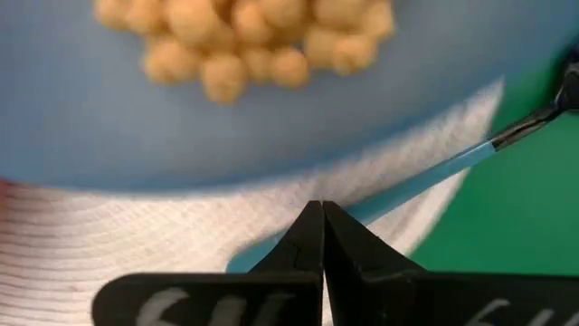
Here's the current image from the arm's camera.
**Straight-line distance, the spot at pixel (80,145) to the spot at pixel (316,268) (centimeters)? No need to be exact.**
11 cm.

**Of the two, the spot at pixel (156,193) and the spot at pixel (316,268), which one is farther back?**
The spot at pixel (156,193).

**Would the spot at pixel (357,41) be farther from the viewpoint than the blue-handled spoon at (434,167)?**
No.

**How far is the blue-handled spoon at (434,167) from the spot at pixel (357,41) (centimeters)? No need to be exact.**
5 cm.

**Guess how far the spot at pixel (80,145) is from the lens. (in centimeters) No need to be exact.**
11 cm.

